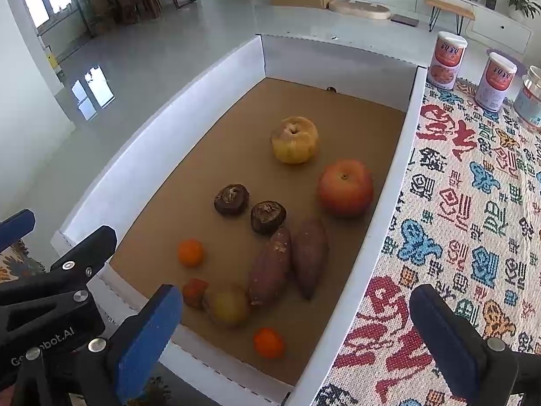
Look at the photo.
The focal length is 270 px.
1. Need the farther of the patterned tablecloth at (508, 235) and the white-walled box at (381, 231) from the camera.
The patterned tablecloth, by depth.
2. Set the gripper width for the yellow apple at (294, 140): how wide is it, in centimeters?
Something like 6.1 cm.
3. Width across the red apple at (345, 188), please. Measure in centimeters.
About 6.4 cm.
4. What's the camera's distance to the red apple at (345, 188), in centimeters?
I'd say 28.8 cm.
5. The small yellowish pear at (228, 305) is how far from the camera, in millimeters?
Looks like 234 mm.
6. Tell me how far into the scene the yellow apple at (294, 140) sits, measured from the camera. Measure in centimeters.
Its depth is about 33.0 cm.
